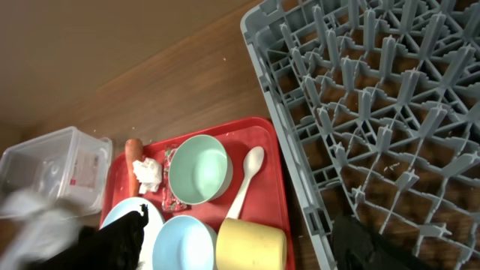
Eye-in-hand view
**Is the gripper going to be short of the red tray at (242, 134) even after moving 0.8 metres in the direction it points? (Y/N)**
N.

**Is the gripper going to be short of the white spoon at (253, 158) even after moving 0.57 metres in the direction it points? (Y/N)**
N.

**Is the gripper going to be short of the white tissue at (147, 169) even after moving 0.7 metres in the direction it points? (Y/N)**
N.

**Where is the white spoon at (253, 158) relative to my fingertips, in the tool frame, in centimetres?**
Measured from the fingertips in the gripper's frame, the white spoon at (253, 158) lies 2.5 centimetres to the right, 13.5 centimetres down and 28.1 centimetres forward.

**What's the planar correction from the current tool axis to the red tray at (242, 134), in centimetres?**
To line the gripper up with the red tray at (242, 134) in its own frame, it should move 0.6 centimetres to the right and 11.5 centimetres down.

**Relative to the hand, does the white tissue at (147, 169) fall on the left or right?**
Easy: left.

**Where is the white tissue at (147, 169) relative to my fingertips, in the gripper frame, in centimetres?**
Go 17.9 centimetres to the left, 18.8 centimetres down and 33.0 centimetres forward.

